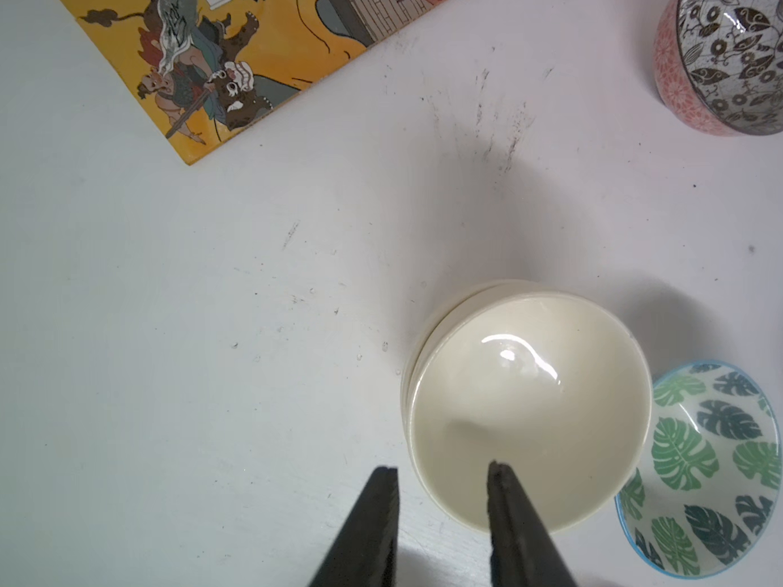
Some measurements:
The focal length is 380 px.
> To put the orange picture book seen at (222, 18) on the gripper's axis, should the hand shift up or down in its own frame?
Up.
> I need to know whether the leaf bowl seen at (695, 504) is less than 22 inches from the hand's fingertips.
Yep.
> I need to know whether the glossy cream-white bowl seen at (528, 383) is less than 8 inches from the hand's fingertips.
Yep.
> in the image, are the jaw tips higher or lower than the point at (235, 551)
Higher.
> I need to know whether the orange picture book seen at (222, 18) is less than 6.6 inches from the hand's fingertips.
Nope.
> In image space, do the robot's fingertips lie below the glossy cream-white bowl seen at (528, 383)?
Yep.
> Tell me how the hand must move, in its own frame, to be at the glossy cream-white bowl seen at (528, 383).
Right by 1.9 inches, then down by 2.8 inches, then forward by 4.3 inches.
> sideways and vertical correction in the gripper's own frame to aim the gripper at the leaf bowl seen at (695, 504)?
Right by 6.7 inches, then down by 6.5 inches.
